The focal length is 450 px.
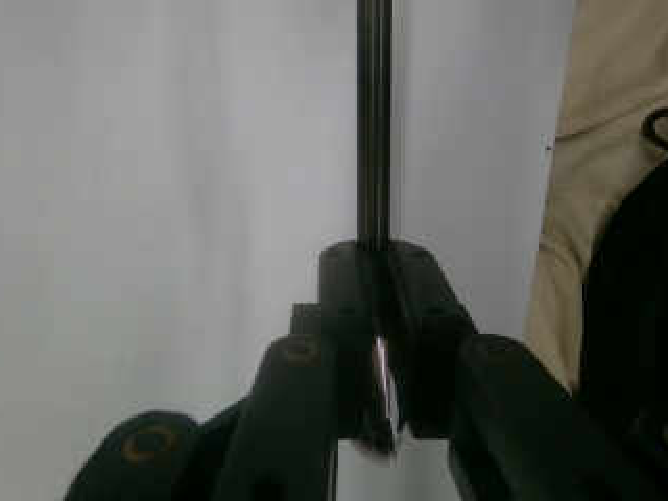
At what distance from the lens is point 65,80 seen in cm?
16.5

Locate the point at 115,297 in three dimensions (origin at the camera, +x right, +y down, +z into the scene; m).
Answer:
(-0.081, 0.018, 0.168)

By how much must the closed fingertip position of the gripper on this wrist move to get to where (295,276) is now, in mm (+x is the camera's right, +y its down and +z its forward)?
(-23, 2, 60)

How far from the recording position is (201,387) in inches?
6.73

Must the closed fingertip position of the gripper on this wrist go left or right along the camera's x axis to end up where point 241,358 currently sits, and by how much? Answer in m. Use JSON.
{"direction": "left", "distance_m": 0.044}

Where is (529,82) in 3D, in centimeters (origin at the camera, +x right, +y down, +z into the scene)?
(7.9, -6.8, 18.2)

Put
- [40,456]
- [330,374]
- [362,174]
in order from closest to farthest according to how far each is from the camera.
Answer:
1. [330,374]
2. [362,174]
3. [40,456]

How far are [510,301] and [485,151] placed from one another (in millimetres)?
61

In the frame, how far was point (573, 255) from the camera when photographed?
0.934ft

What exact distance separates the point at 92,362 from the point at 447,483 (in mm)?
145

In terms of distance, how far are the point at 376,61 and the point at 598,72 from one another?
25.4 centimetres

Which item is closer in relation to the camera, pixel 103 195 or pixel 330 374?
pixel 330 374

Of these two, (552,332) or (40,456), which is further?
(552,332)

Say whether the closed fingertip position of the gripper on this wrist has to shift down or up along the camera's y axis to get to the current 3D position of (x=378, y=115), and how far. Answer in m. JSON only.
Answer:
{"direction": "up", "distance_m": 0.032}

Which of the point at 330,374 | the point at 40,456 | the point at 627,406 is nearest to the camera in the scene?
the point at 330,374

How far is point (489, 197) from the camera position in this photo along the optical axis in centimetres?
18.1

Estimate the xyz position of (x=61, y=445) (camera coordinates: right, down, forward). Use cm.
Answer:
(-10.1, 7.3, 16.6)

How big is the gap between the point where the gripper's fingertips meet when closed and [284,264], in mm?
66

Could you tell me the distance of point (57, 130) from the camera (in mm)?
165

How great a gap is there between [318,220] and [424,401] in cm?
10.5

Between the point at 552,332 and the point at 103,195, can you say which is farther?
the point at 552,332

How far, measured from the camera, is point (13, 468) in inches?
6.49

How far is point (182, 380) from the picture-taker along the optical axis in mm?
170

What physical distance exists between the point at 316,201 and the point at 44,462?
0.461ft

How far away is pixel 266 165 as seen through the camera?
0.566 ft

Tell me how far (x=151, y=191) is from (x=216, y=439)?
0.128 metres

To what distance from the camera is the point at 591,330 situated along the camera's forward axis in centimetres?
27.5
